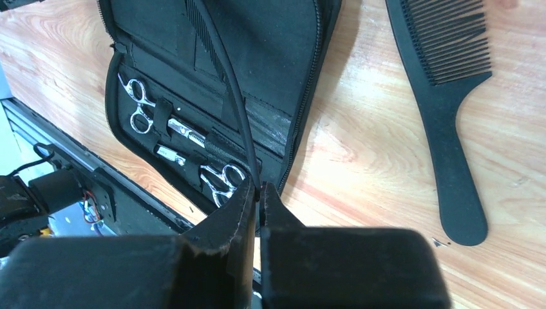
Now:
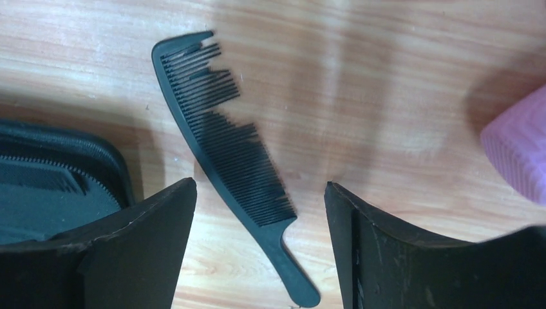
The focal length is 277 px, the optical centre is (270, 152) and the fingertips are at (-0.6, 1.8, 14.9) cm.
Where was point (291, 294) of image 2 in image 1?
[444, 214]
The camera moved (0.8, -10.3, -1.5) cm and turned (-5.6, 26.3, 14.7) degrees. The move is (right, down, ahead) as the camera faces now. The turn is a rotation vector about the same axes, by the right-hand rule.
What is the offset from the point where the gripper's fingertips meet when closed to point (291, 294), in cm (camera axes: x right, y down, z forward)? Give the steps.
Same point in image 1: (444, 214)
Lens distortion: small
With the camera's turn undone = (444, 214) rotated by (5.6, -26.3, -14.7) degrees = (303, 155)
Disparity in y = 155 - 294 = -139 px
Pixels from centre = 155 - 152 = 3 px
Depth = (focal length · move down - pixels from centre · move ahead) / disparity = (277 · (-10.3) - 3 · (-1.5)) / (-139) = (-2853.1 - (-4.5)) / (-139) = -2848.6 / (-139) = 20.5 cm
Right of the camera = (x - centre x) · depth / focal length = (291 - 270) · 20.5 / 277 = 1.6 cm
Down from the camera = (y - centre y) · depth / focal length = (294 - 152) · 20.5 / 277 = 10.5 cm
Offset = (right, down, depth) - fingertips = (1.6, 10.5, 20.5) - (-0.6, 1.8, 14.9) = (2.2, 8.7, 5.6) cm
Between the fingers? no
